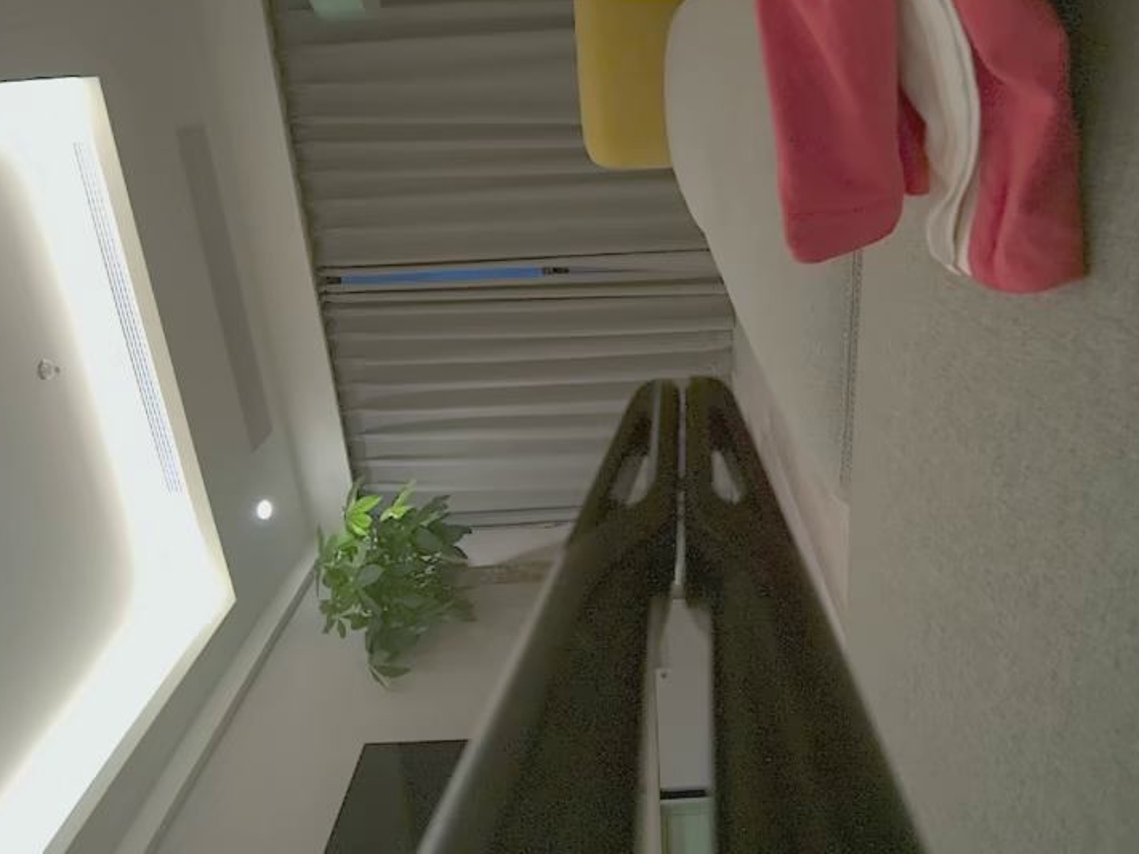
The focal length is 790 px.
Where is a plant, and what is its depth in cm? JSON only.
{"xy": [386, 574], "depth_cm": 336.3}
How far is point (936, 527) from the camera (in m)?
0.288
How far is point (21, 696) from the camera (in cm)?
249.2
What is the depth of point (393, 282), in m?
3.850
